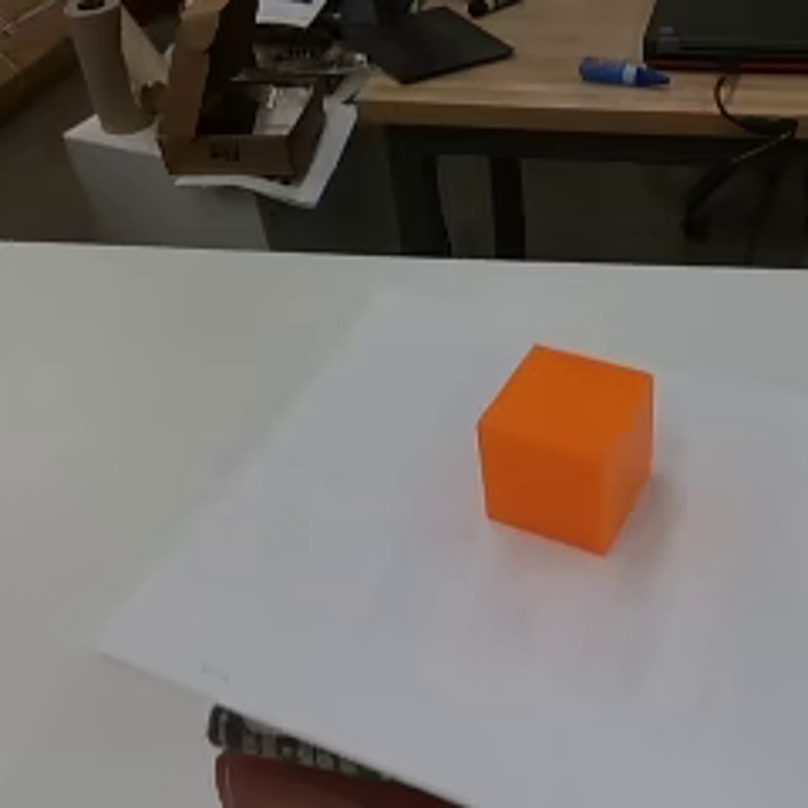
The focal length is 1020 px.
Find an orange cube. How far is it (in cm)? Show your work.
Position in the image: (563, 446)
Edges: (538, 532), (593, 359)
Size in pixels = √((593 - 538)² + (532 - 359)²) = 182 px
Physical size ≈ 6.8 cm
Depth = focal length · physical size / size in pixels = 1020 · 6.8 / 182 = 38.1 cm
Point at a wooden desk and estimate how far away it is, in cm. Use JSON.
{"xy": [543, 92], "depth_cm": 125.5}
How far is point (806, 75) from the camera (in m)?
1.242
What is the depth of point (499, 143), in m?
1.282
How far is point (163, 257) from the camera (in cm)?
78.9
